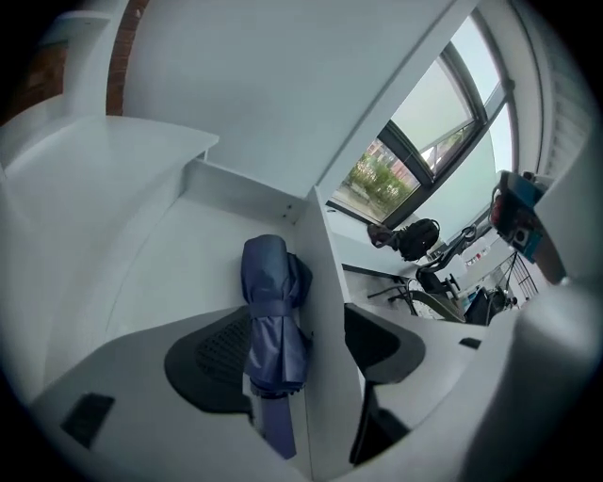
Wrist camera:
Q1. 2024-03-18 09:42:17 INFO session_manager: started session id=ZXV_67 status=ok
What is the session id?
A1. The session id is ZXV_67.

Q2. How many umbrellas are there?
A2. There is one umbrella.

Q3. The umbrella at (273, 319) and the surface at (200, 234): which is further from the camera? Return JSON.
A3. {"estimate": "surface at (200, 234)"}

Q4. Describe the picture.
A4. A wrist or hand-held camera looks down past a gripper at a folded umbrella in a white compartment, with a window and a cluttered room to the right.

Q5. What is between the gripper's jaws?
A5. A folded dark blue umbrella is between the gripper's jaws.

